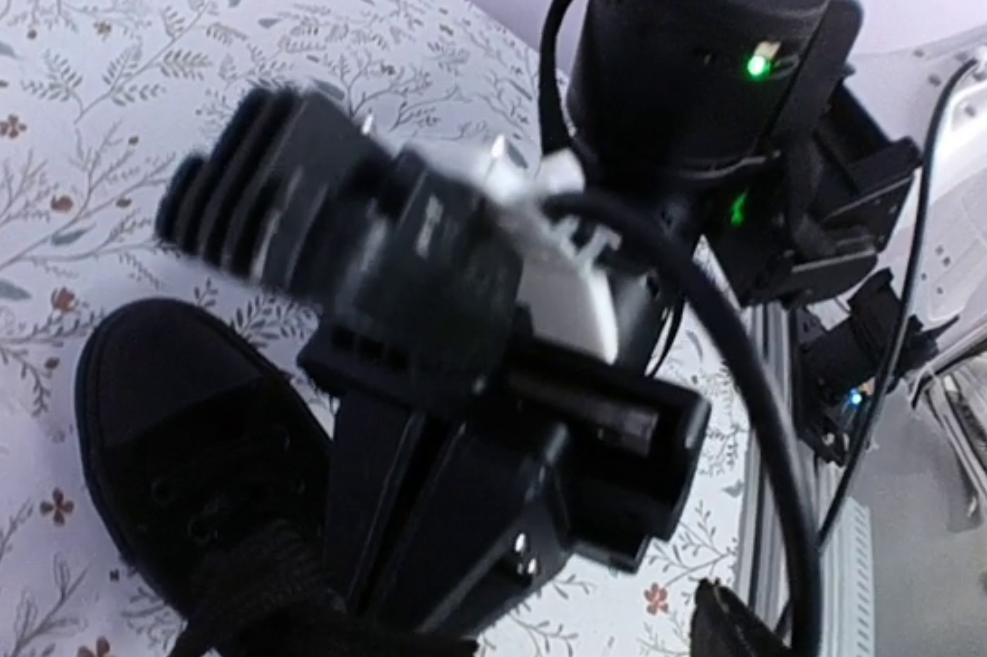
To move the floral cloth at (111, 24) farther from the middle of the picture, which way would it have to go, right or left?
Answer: Left.
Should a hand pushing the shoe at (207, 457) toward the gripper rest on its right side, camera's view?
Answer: No.
